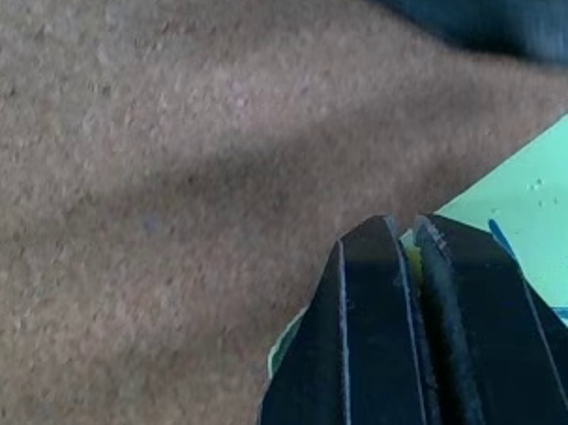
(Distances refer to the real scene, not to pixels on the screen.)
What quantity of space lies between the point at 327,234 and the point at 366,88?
51 mm

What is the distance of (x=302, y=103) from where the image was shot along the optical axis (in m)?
0.208

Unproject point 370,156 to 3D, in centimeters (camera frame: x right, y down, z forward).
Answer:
(2.4, -1.6, 20.4)

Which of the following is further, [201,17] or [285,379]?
[201,17]

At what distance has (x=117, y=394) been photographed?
0.525 feet

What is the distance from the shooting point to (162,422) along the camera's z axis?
0.522 feet

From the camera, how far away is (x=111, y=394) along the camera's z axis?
0.160 meters

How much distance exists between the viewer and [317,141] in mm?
203

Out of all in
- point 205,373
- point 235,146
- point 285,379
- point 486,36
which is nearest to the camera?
point 285,379

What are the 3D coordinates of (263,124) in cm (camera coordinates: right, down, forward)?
(-0.5, -2.4, 20.2)

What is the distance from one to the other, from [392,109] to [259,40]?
4.3 centimetres

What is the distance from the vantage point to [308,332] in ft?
0.244

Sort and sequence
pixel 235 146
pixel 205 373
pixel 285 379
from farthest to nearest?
pixel 235 146 > pixel 205 373 > pixel 285 379

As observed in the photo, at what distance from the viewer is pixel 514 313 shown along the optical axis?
7.1 cm

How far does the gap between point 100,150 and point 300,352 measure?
12.8 centimetres

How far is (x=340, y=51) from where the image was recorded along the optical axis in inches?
8.66

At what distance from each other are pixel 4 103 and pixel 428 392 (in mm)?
154

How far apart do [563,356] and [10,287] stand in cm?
13.1

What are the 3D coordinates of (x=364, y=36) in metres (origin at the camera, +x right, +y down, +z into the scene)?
(0.025, -0.054, 0.225)

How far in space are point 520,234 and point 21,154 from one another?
0.121 meters

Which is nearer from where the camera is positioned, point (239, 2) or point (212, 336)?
point (212, 336)

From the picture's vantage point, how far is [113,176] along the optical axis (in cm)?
18.4

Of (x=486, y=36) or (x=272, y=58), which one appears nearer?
(x=486, y=36)
